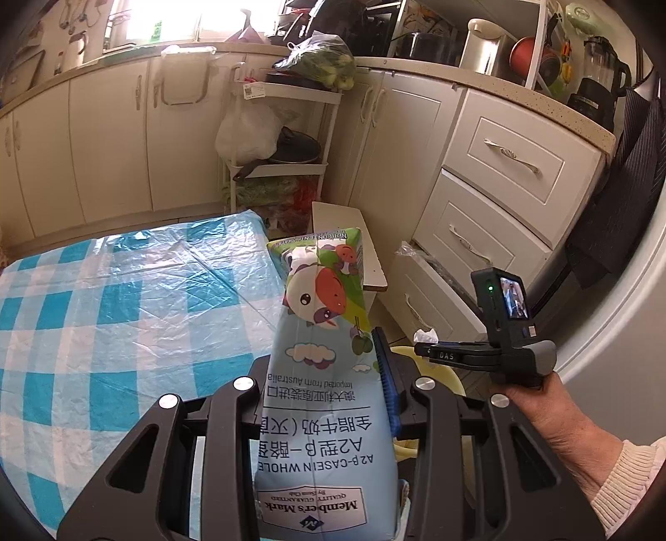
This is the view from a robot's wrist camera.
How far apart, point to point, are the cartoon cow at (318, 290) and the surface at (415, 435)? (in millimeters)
63 millimeters.
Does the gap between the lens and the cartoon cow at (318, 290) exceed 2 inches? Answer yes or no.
Yes.
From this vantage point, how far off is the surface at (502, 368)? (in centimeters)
17.3 centimeters.
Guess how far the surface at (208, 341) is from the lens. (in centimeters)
20.6 centimeters.
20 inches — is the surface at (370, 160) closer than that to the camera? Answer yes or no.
No.
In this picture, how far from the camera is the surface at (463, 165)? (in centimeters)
48.9 centimeters.
